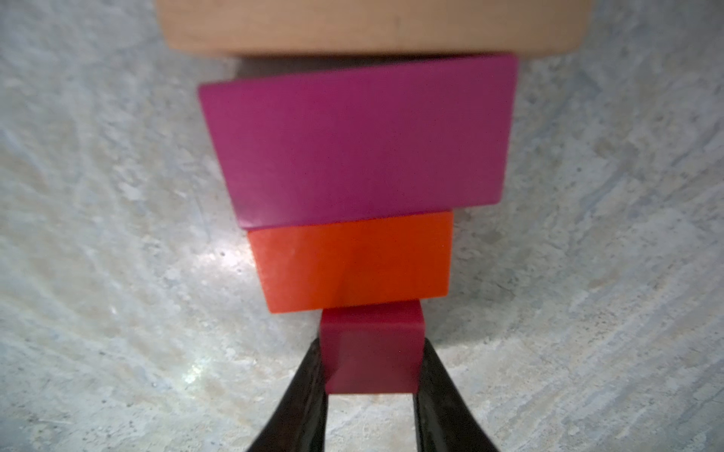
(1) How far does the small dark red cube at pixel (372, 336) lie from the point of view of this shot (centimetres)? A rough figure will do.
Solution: Around 7cm
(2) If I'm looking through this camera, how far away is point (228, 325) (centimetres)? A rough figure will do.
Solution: Around 9cm
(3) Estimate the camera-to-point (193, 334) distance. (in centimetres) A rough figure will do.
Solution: Around 9cm
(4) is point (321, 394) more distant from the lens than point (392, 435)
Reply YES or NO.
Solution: NO
